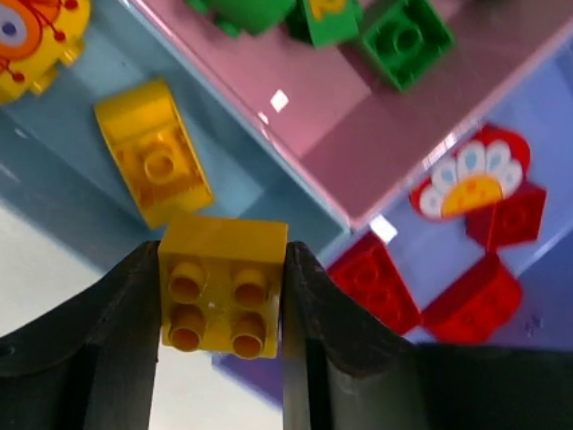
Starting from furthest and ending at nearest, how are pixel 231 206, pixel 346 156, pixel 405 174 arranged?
pixel 231 206 > pixel 346 156 > pixel 405 174

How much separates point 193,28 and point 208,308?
130 mm

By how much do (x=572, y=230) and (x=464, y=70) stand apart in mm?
169

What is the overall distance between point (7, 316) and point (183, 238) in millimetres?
162

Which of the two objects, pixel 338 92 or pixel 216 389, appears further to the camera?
pixel 216 389

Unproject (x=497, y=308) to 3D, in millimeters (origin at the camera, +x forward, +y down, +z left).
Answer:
(313, 53, -119)

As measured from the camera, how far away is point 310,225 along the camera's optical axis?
0.695ft

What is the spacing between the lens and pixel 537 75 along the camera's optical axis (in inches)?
11.02

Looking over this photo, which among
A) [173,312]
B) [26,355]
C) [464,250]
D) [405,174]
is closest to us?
[26,355]

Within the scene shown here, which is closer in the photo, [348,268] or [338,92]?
[338,92]

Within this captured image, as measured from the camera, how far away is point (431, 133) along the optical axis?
201 millimetres

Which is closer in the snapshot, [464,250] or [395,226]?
[395,226]

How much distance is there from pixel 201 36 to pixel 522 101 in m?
0.172

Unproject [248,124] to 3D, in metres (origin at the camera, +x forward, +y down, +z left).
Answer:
(0.168, -0.029, 0.012)

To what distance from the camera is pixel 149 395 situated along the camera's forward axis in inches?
4.89

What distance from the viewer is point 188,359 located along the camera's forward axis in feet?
0.953

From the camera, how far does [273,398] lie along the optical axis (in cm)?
22.4

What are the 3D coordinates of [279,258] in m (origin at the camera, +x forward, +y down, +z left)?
(0.131, 0.011, 0.002)

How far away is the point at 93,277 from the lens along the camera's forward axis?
9.89 inches

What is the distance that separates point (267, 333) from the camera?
0.139 m

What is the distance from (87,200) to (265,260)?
11.3 cm

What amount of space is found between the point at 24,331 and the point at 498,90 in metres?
0.173

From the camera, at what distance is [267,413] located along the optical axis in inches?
12.80
